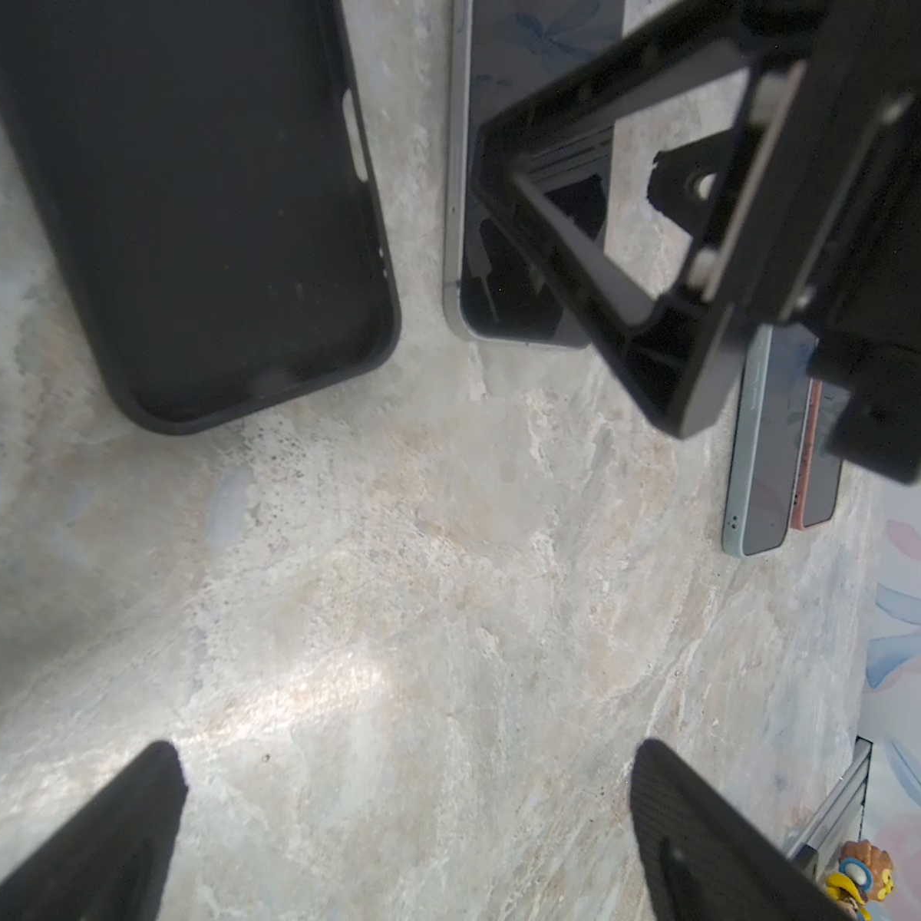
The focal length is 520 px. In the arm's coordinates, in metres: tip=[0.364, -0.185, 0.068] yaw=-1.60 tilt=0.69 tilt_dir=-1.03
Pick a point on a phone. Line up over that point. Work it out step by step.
Phone: pixel (519, 43)
Going straight down, the gripper lands at: (279, 650)
Offset right in the image: about 0.079 m
Offset up in the image: about 0.167 m
Image right, in the arm's axes = (cos(yaw), sin(yaw)) = (cos(-1.60), sin(-1.60)) = (-0.029, -1.000)
Image up, in the arm's axes = (-sin(yaw), cos(yaw)) = (1.000, -0.029)
Move = offset right * image right + offset up * image up = 0.079 * (-0.029, -1.000) + 0.167 * (1.000, -0.029) = (0.165, -0.084) m
New position = tip + move = (0.364, -0.185) + (0.165, -0.084) = (0.529, -0.269) m
Length of the move = sqrt(0.165^2 + (-0.084)^2) = 0.185 m
Lined up to begin with (within 0.02 m)? 0.185 >= 0.02, so no
